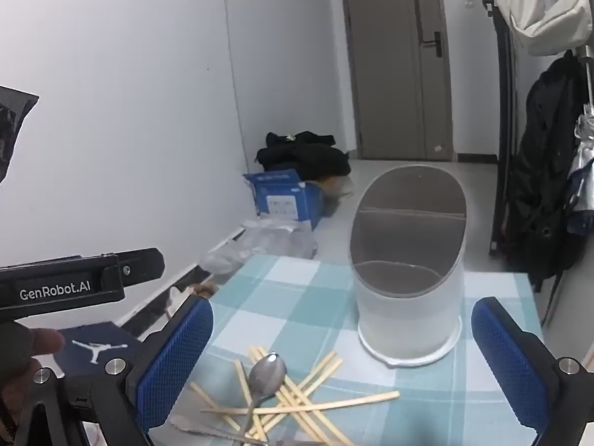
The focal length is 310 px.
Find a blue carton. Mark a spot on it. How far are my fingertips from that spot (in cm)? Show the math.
Where the fingertips would meet: pixel (346, 293), depth ≈ 12.9 cm
Blue carton: pixel (280, 196), depth ≈ 148.3 cm
Ahead = object depth - fingertip depth = 148.3 - 12.9 = 135.4 cm
Right of the fingertips ≈ -30.5 cm
Down from the fingertips ≈ -9.5 cm
Straight-line distance = √(ahead² + right² + down²) = √(135.4² + (-30.5)² + (-9.5)²) = 139.1 cm
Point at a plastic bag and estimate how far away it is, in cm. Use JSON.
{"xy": [266, 234], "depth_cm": 125.1}
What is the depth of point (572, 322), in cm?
49.6
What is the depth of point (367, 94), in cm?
256.3
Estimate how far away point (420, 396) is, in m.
0.25
